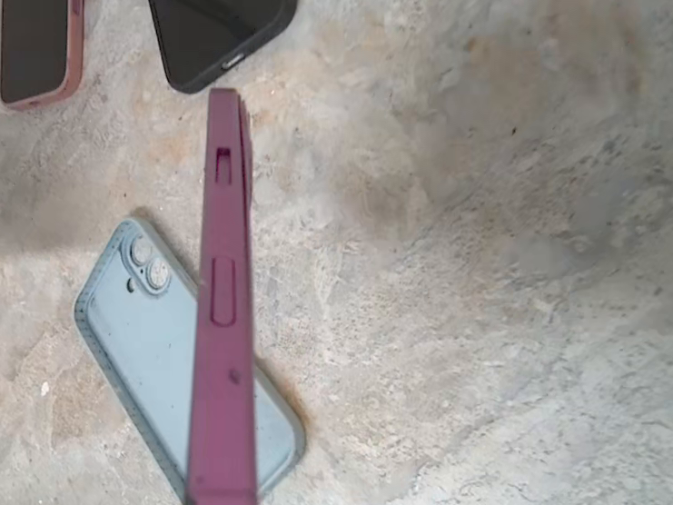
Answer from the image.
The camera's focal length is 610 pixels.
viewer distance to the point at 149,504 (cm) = 29.8
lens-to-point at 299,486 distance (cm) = 26.1
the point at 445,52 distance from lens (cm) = 25.3
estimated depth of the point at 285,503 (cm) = 26.2
